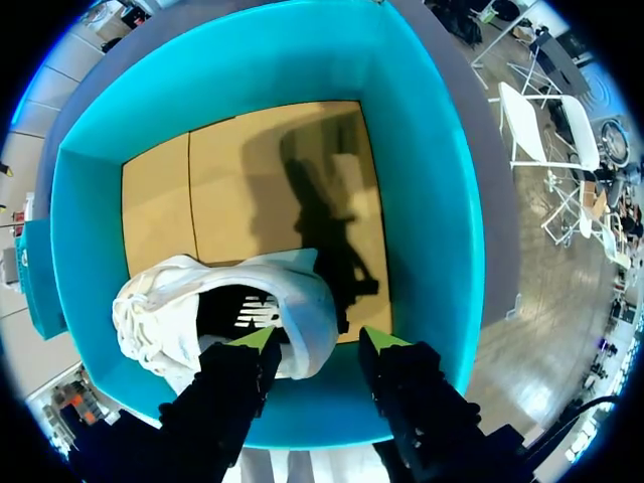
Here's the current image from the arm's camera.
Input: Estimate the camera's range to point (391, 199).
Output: Estimated at 18.0 centimeters.
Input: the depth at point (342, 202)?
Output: About 21.2 centimeters.
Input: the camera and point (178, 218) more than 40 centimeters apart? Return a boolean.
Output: false
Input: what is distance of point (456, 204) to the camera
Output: That's 8.9 centimeters.
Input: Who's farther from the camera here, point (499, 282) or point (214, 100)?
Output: My answer is point (499, 282).
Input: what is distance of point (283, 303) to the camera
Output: Maybe 11.4 centimeters.
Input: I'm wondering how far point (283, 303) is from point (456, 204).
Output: Looks like 10.5 centimeters.
